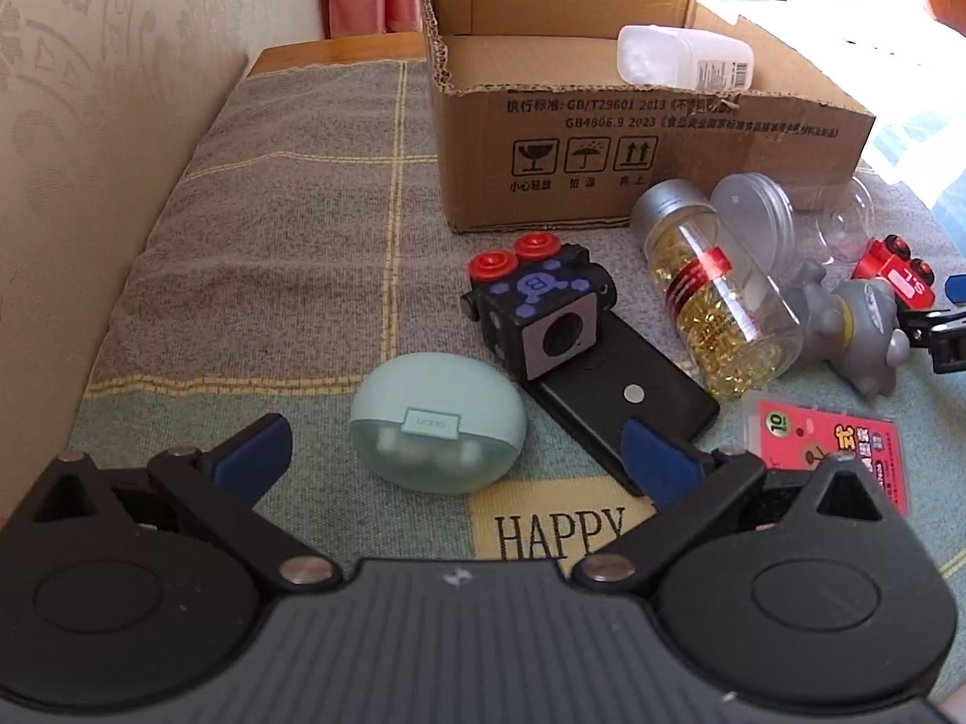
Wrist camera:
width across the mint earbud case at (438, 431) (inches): 2.3
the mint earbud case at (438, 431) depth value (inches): 6.2
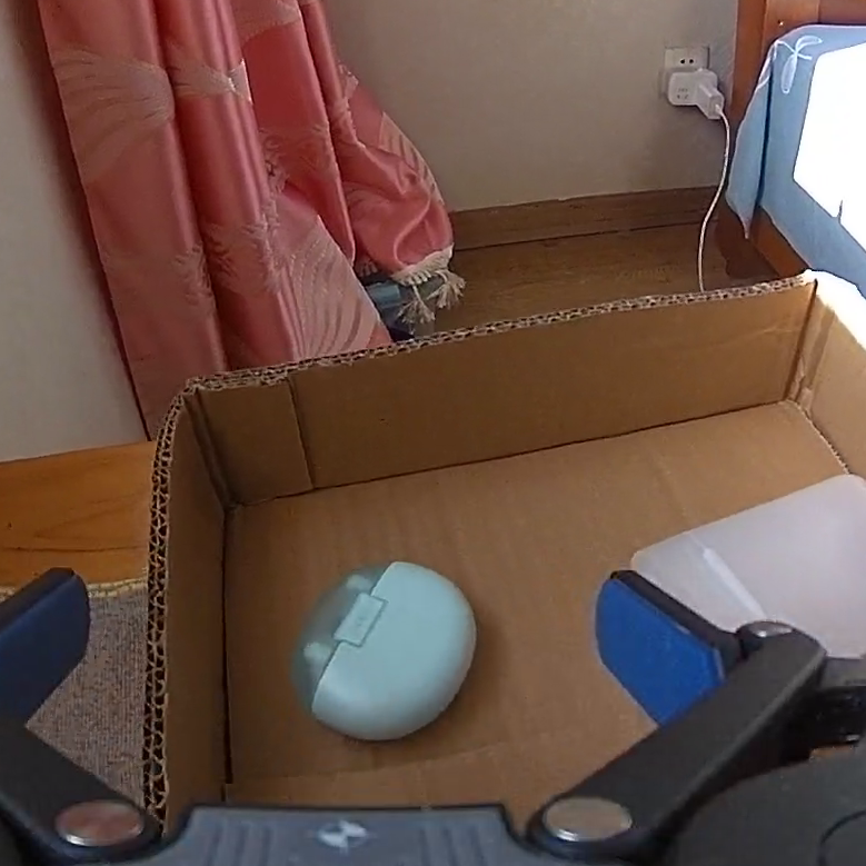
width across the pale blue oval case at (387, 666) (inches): 2.0
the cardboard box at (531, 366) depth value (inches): 11.3
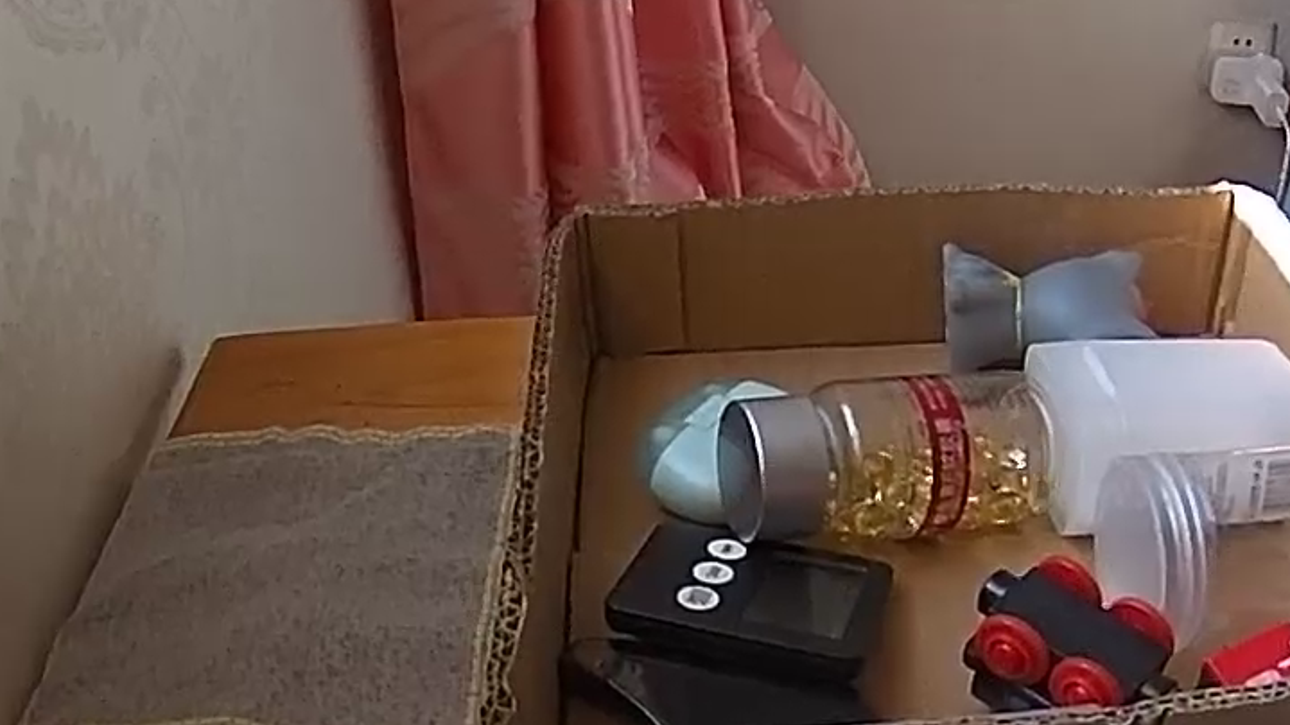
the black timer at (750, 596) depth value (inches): 13.7
